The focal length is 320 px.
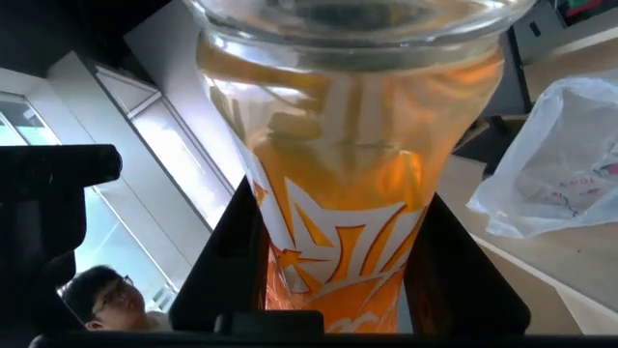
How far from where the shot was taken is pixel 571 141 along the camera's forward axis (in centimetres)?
60.2

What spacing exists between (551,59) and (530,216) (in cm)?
50.2

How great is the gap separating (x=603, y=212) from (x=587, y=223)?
0.02m

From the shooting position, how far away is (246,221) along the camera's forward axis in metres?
0.09

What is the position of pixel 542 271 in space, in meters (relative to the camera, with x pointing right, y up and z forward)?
(0.331, -0.132, 0.440)

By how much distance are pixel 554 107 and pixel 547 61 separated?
270 millimetres

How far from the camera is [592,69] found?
2.355ft

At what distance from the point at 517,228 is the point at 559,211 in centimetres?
6.7

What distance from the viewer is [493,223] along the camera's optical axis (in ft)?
1.74

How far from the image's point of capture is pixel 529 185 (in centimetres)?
59.8

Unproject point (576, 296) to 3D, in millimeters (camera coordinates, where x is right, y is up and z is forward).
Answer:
(328, -144, 381)

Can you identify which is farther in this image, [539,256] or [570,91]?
[570,91]

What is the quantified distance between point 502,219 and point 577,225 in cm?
9.9

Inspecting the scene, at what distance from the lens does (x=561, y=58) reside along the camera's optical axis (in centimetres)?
74.8

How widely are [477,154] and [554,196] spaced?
395mm

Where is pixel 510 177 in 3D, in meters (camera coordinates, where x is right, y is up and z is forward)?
(0.398, -0.001, 0.614)

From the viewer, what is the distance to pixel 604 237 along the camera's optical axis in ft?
1.38

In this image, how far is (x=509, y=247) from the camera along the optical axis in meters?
0.52

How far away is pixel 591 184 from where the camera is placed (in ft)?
1.68
